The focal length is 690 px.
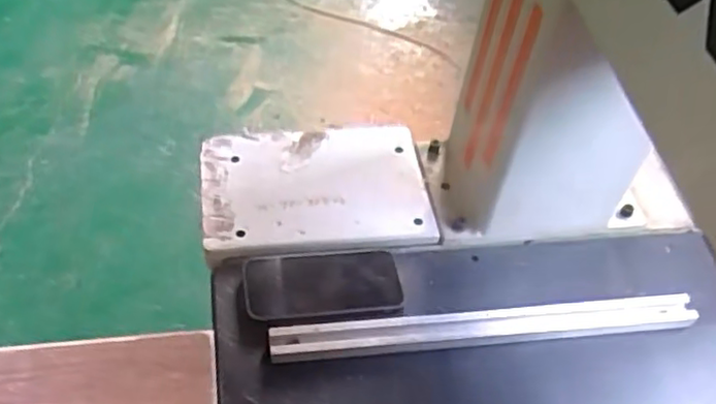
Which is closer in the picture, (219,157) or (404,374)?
(404,374)

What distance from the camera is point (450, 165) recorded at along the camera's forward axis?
0.808 metres

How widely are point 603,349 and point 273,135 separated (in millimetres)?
421

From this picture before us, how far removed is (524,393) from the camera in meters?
0.635

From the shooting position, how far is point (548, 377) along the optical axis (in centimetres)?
65.0

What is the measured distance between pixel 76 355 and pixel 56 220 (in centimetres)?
123.5

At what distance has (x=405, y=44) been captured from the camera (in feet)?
7.101

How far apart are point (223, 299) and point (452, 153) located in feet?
1.027

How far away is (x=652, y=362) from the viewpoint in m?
0.670

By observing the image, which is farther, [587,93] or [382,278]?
[382,278]

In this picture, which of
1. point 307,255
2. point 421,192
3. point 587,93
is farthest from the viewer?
point 421,192

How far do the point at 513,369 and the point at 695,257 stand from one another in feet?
0.922

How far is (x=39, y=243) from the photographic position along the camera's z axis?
1.678 meters

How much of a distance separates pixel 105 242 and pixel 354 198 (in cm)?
111.7

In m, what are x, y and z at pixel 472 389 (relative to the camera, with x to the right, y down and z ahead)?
(0.105, 0.174, 0.629)

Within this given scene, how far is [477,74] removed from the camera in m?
0.756

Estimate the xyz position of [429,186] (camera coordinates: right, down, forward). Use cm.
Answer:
(8.0, -1.5, 80.2)

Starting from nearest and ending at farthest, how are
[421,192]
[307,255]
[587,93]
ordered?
[587,93] → [307,255] → [421,192]

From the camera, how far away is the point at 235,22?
222.4 centimetres

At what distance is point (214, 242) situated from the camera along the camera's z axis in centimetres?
69.4

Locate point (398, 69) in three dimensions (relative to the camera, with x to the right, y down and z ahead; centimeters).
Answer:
(11.8, -39.1, 216.1)

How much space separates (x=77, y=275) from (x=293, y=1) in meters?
1.095

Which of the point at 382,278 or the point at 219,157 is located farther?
the point at 219,157
